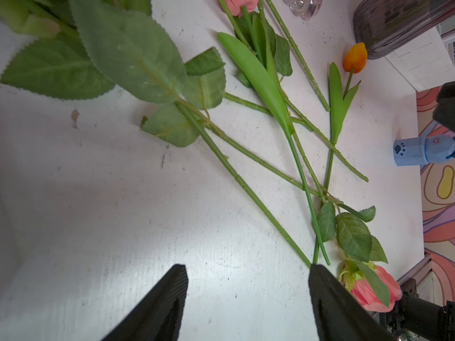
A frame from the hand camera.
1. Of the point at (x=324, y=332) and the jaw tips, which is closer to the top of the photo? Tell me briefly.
The jaw tips are closer to the top edge than the point at (x=324, y=332).
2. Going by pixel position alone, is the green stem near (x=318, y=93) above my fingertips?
Yes.
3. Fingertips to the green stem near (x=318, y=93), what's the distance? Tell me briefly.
Estimated at 0.25 m.
